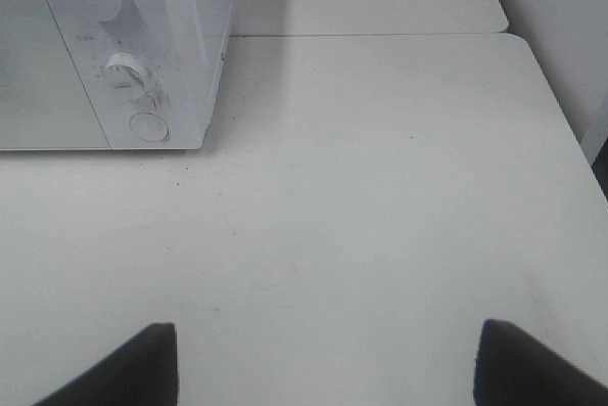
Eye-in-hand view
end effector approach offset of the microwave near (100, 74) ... 0.377 meters.
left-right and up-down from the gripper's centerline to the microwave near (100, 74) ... Left: 0.193 meters; up: 0.035 meters.
